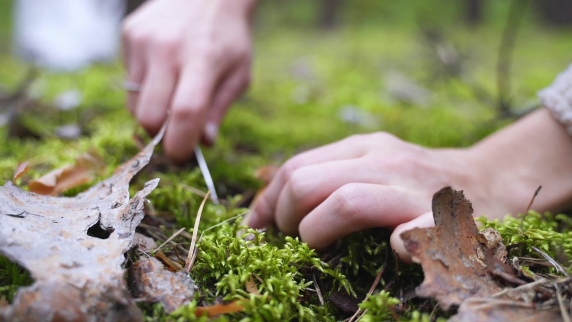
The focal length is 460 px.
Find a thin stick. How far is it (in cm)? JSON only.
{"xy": [195, 234], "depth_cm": 27.8}
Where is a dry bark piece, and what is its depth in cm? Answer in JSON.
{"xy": [469, 267], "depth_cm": 23.1}
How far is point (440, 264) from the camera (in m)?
0.222
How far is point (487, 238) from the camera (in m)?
0.250
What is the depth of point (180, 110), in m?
0.387
